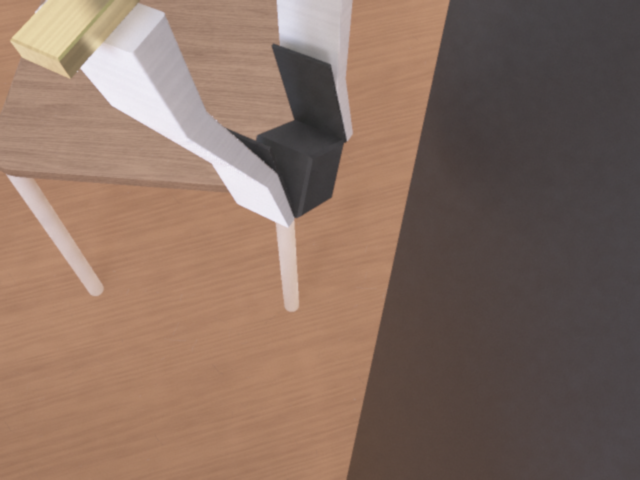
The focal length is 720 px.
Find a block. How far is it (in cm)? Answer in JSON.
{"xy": [305, 162], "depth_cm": 24.7}
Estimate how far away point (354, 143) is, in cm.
155.8
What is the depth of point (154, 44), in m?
0.152
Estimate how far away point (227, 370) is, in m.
1.324
